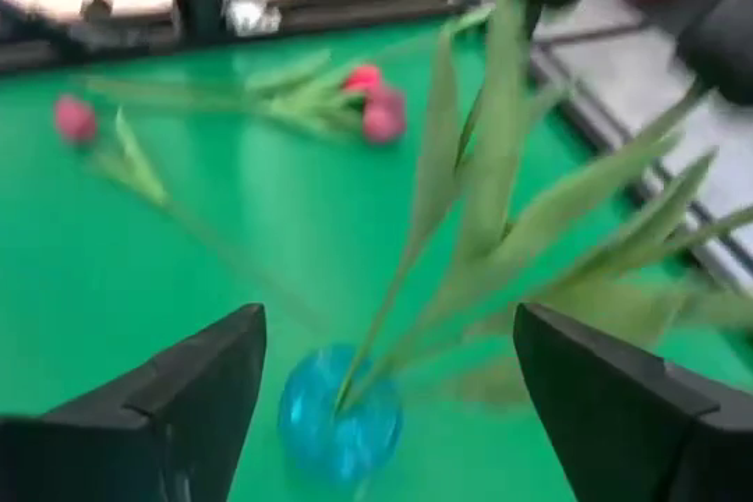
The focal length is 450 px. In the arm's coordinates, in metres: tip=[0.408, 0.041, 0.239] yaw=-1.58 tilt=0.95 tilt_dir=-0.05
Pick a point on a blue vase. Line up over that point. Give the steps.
Blue vase: pixel (340, 445)
Spot straight below the gripper: (354, 446)
Offset right in the picture ~ -0.007 m
Offset up in the picture ~ 0.001 m
Picture right, in the arm's axes = (cos(yaw), sin(yaw)) = (cos(-1.58), sin(-1.58)) = (-0.009, -1.000)
Picture up, in the arm's axes = (-sin(yaw), cos(yaw)) = (1.000, -0.009)
Move = offset right * picture right + offset up * picture up = -0.007 * (-0.009, -1.000) + 0.001 * (1.000, -0.009) = (0.001, 0.007) m
Target = tip + move = (0.408, 0.041) + (0.001, 0.007) = (0.409, 0.048) m
Distance to move = sqrt(0.001**2 + 0.007**2) = 0.007 m
Lined up before moving (within 0.02 m)? 0.007 < 0.02, so yes
